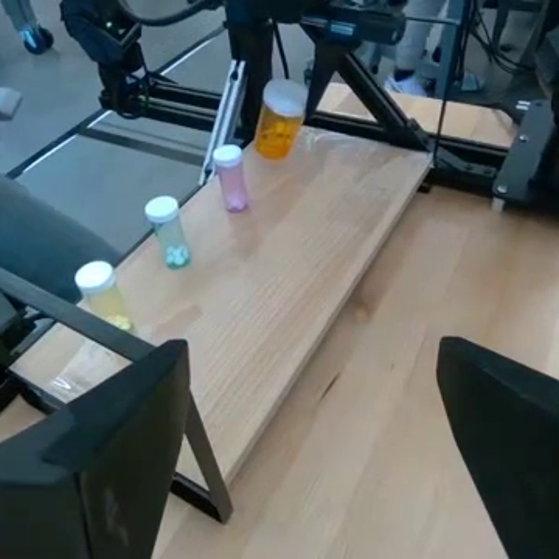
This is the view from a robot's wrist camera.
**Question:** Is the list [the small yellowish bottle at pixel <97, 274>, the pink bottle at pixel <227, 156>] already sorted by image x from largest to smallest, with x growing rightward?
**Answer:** no

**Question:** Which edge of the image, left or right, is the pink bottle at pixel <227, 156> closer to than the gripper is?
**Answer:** left

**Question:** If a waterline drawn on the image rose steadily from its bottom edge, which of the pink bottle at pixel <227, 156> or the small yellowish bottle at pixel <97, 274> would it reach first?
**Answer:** the small yellowish bottle

